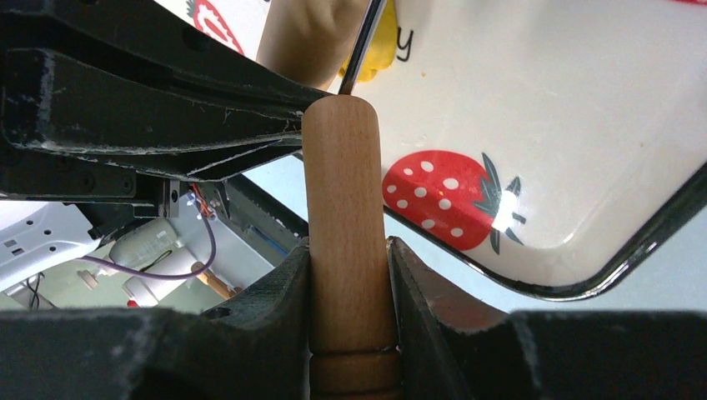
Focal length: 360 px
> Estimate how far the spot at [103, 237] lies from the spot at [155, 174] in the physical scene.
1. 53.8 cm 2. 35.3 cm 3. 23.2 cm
2
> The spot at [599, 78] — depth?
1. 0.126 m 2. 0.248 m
1
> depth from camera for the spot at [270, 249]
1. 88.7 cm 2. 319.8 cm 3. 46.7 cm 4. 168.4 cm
3
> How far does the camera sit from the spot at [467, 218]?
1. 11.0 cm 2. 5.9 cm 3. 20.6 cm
3
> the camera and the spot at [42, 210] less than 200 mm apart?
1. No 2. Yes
1
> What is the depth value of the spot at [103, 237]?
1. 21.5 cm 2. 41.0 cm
2
